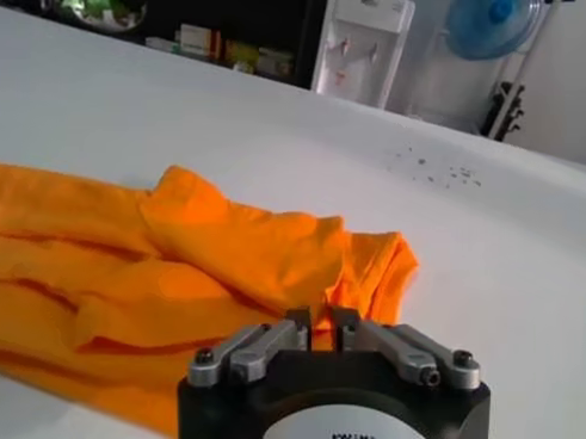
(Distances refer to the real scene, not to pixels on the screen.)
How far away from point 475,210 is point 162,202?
12.38 inches

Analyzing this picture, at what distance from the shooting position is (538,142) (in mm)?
1783

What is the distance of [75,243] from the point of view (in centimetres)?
27.0

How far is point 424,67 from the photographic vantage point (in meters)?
1.721

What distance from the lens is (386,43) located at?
139.1 cm

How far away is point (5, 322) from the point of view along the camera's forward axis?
212mm

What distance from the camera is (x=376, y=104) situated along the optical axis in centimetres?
152.8

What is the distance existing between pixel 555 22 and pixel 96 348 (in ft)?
6.345

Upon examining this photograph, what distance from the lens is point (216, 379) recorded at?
0.151 meters

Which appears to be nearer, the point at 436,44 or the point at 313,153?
the point at 313,153

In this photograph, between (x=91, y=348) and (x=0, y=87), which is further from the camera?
(x=0, y=87)

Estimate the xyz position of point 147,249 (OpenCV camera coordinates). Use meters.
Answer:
(-0.098, 0.021, 0.269)

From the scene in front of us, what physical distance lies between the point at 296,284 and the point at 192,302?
67 millimetres

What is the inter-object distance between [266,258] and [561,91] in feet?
6.190

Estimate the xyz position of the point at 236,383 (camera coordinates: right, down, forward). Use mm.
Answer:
(-21, 62, 149)

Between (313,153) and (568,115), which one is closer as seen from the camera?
(313,153)

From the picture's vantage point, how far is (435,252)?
34.3cm

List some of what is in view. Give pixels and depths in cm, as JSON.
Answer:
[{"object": "T-shirt", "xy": [155, 274], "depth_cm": 24.5}]
